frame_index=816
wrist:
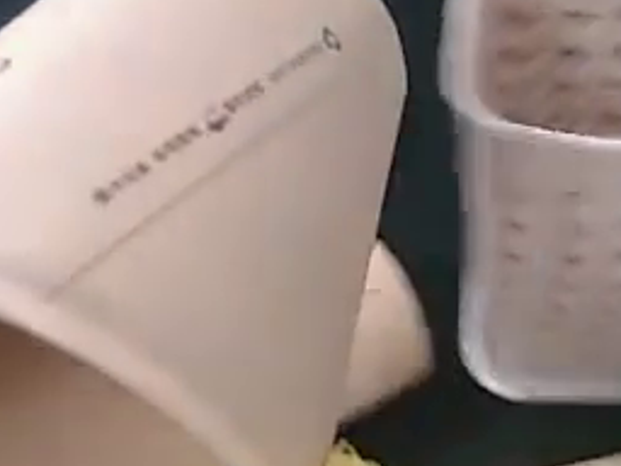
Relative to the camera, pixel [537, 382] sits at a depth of 14 inches.
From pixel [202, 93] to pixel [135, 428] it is 3 inches.
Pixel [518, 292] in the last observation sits 12 inches from the camera.
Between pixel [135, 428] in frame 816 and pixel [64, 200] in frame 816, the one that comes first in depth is pixel [64, 200] in frame 816.
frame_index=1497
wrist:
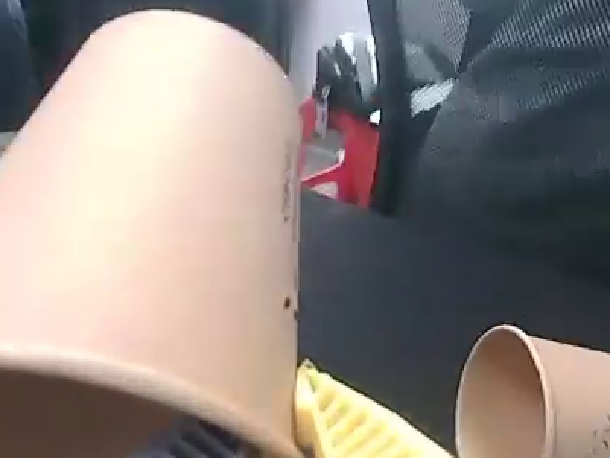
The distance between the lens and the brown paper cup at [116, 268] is 4 inches.
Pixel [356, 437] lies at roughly 4 inches from the camera.
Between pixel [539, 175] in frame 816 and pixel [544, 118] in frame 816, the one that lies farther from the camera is pixel [544, 118] in frame 816.
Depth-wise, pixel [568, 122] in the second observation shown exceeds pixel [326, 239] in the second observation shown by 5 inches.
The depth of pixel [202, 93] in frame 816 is 5 inches.
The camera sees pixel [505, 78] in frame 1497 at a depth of 23 inches.
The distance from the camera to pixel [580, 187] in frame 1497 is 23 inches.
